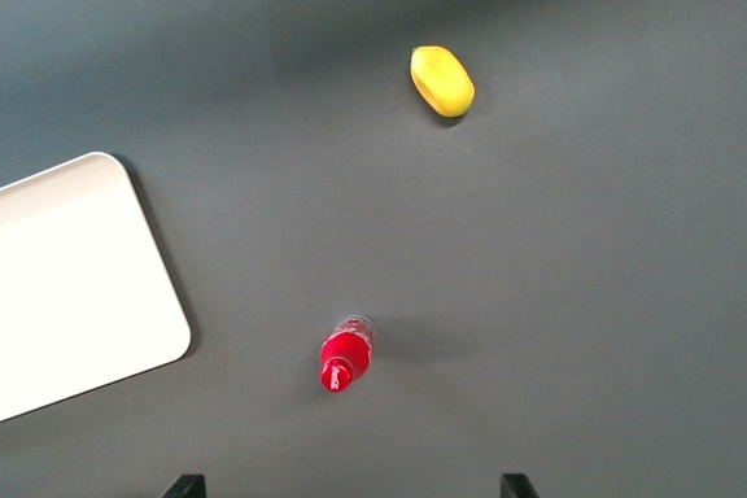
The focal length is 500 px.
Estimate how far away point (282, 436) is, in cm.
64.0
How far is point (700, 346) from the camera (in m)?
0.61
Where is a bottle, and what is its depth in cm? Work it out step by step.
Position in the image: (346, 355)
Endpoints: (319, 354), (371, 354)
Size in the image = 371 − 319 = 52 px
Physical size ≈ 5.4 cm
Distance = focal length × physical size ÷ size in the image = 500 × 5.4 ÷ 52 = 51.9 cm
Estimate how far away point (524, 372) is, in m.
0.62
